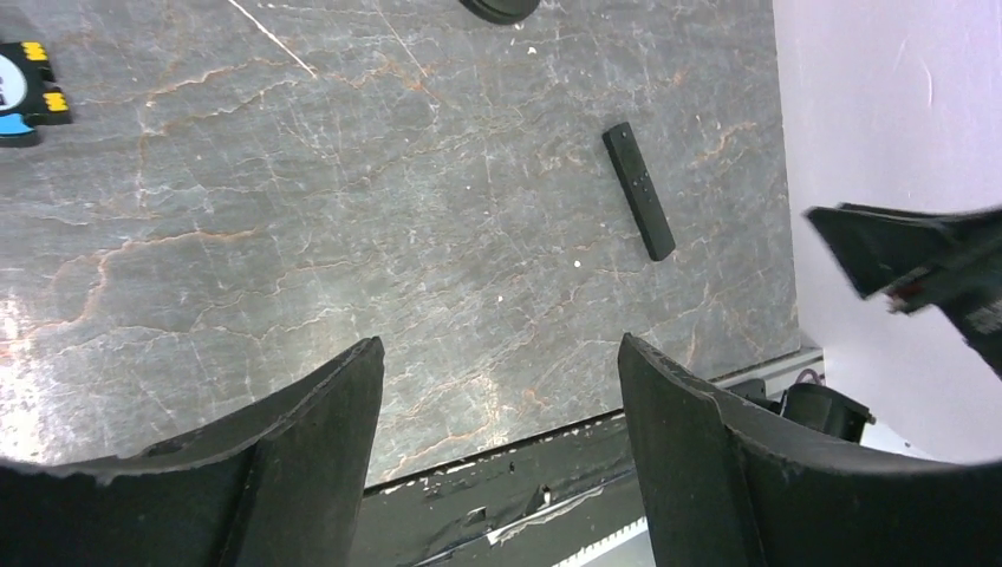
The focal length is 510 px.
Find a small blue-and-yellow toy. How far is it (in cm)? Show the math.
Location: (32, 100)
Endpoints: (36, 43), (36, 143)
Size in pixels = 143 − 43 = 100 px
Physical size ≈ 4.8 cm
Distance = focal length × physical size ÷ size in pixels = 510 × 4.8 ÷ 100 = 24.5 cm
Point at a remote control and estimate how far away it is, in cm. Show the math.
Location: (620, 142)
Endpoints: (614, 126), (665, 257)
Size in pixels = √((665 − 614)² + (257 − 126)²) = 141 px
Physical size ≈ 15.4 cm
Distance = focal length × physical size ÷ size in pixels = 510 × 15.4 ÷ 141 = 55.7 cm
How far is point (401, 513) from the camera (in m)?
0.370
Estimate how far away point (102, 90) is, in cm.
27.8
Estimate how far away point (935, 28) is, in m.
0.669
